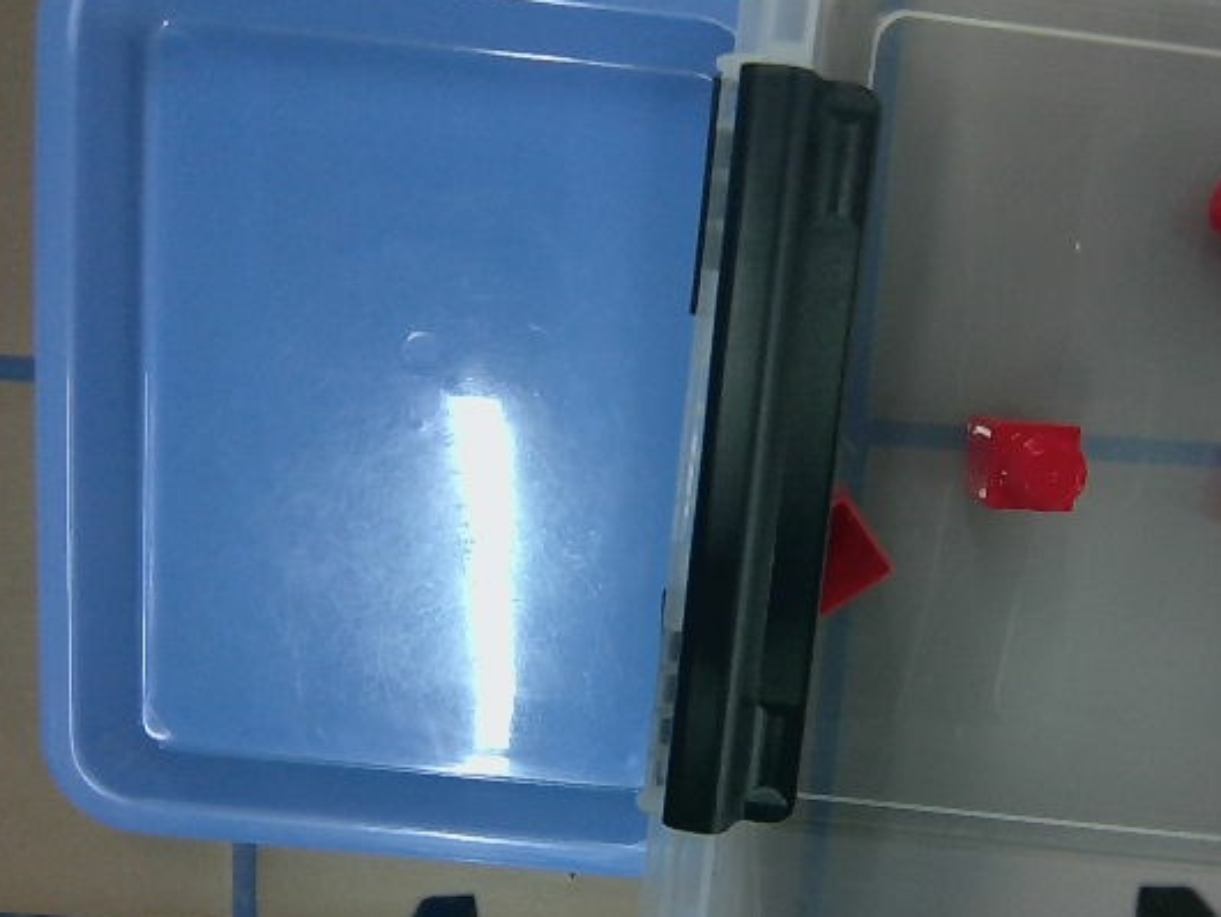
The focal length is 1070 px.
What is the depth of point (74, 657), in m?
0.409
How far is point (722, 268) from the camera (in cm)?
24.0
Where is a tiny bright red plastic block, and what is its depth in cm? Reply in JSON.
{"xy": [1026, 466], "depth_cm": 36.7}
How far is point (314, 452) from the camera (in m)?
0.422
